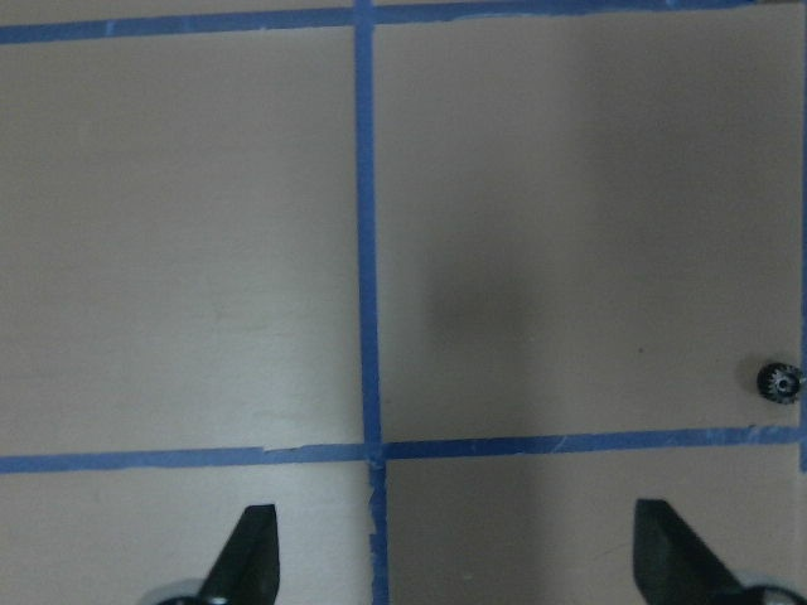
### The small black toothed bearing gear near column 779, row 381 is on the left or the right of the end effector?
right

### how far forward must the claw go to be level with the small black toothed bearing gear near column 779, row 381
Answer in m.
0.152

